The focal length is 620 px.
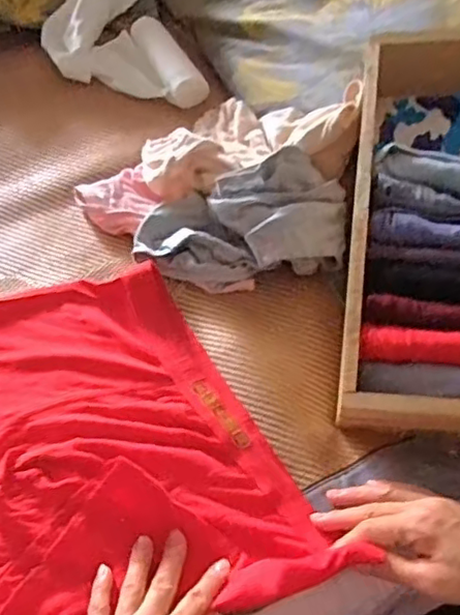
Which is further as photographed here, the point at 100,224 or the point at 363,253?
the point at 100,224

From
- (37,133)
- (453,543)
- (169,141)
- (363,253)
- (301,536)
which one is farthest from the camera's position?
(37,133)

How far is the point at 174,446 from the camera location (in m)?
0.525

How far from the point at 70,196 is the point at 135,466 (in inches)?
13.46

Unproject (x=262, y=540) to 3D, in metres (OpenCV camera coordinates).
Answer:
(0.027, 0.192, 0.492)

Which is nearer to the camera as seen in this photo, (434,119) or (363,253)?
(363,253)

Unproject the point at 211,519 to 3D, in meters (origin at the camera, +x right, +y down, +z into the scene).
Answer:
(-0.015, 0.176, 0.497)

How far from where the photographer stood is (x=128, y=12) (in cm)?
86.0

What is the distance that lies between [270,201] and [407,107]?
7.26 inches

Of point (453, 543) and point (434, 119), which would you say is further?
point (434, 119)

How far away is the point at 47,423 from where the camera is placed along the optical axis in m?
0.524

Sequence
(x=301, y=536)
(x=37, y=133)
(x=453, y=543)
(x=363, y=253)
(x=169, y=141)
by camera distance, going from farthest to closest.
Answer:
(x=37, y=133), (x=169, y=141), (x=363, y=253), (x=301, y=536), (x=453, y=543)

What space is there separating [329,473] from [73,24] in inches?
24.53

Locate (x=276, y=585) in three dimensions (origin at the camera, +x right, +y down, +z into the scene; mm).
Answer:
(35, 205, 438)

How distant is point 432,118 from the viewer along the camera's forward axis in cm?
68.7

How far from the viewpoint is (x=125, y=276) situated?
0.602 meters

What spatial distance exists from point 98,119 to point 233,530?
51.4 centimetres

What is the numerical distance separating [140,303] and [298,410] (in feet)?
0.588

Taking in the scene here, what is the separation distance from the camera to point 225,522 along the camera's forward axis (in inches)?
19.59

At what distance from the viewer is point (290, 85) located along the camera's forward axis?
0.751 m

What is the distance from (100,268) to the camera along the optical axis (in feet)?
2.122

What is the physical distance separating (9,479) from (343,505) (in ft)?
0.917

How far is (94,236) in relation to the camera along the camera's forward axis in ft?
2.224
